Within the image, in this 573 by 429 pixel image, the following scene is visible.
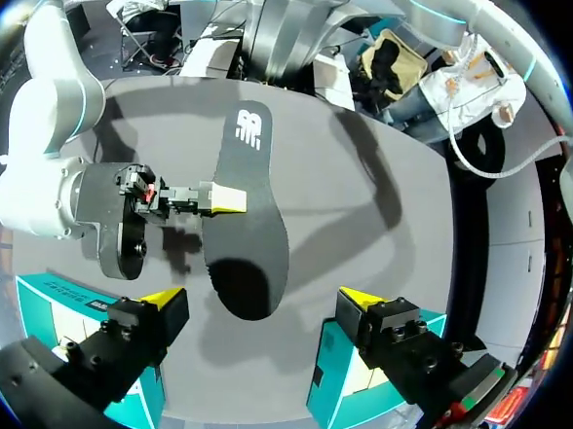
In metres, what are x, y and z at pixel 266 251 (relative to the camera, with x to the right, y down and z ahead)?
(-0.020, 0.038, 0.209)

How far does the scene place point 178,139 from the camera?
0.417 m

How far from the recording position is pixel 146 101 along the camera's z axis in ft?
1.310

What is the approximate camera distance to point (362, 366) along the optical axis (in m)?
0.355

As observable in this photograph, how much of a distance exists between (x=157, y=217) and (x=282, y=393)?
532 millimetres

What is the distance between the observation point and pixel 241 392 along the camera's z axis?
0.364m

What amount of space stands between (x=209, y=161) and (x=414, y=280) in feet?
2.306

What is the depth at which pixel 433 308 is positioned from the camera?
1.926 ft

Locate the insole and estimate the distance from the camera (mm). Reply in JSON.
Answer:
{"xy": [245, 218], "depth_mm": 207}

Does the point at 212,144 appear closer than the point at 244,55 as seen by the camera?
Yes

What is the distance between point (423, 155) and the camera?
2.212 ft

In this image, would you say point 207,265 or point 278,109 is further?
point 278,109

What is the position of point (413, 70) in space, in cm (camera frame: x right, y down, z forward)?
(119.8, -130.7, 126.5)

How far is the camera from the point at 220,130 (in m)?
0.450

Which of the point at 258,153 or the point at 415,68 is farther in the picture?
the point at 415,68

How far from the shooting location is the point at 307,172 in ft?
1.638

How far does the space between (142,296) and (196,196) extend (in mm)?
341

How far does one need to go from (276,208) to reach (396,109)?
1341mm
